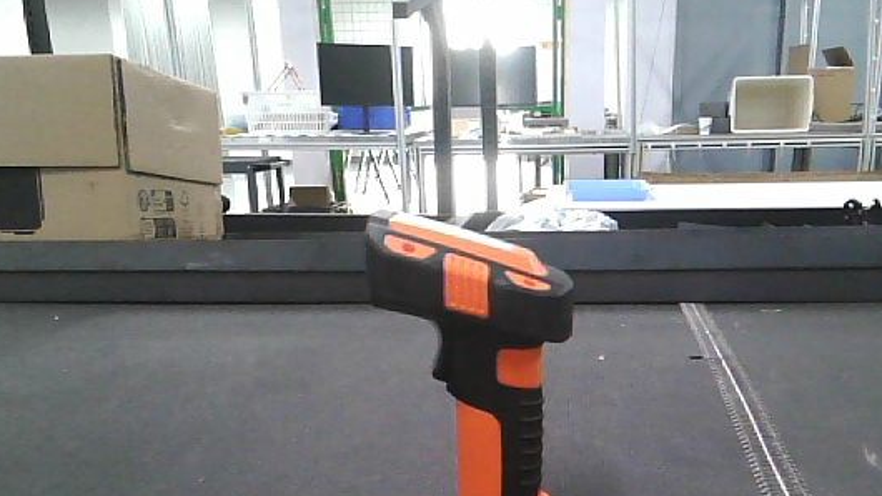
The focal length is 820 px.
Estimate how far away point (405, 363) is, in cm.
77.3
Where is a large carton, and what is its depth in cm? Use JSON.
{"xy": [104, 142], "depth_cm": 100.2}
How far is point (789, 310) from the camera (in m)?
0.92
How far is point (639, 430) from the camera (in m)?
0.61
